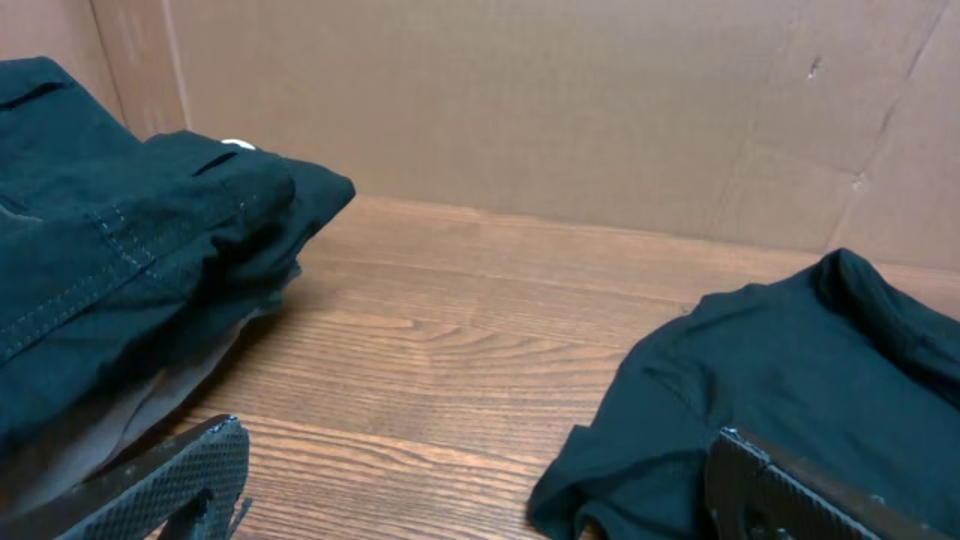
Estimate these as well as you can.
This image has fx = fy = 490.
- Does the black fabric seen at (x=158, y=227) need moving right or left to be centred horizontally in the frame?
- right
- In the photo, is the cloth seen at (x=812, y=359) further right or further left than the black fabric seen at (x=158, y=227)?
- right
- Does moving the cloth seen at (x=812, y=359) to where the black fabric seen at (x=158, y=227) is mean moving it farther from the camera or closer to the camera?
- closer
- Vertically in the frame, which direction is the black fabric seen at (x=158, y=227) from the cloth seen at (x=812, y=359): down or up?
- up
